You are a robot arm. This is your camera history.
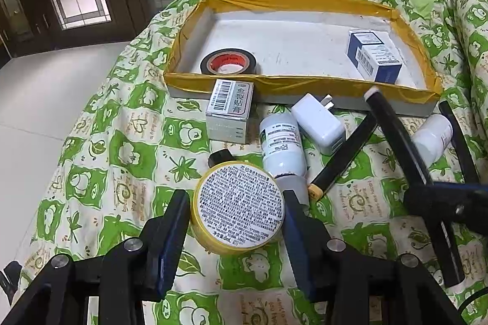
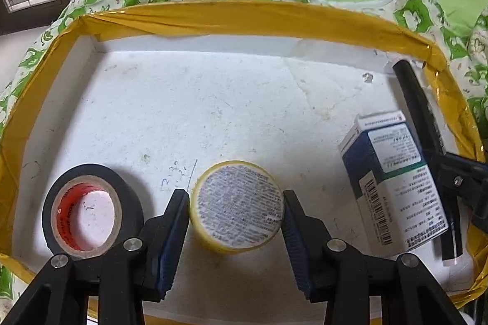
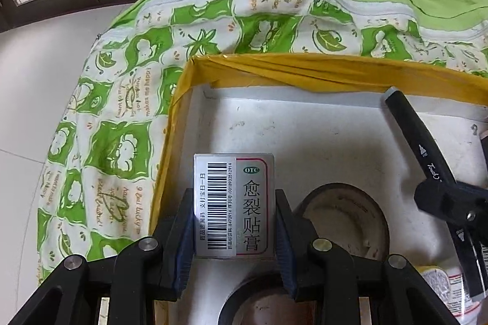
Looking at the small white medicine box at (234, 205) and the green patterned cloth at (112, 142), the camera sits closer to the small white medicine box.
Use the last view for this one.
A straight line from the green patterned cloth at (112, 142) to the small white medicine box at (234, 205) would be 10.3 cm long.
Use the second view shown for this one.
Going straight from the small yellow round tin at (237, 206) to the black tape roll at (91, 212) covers 9.2 cm.
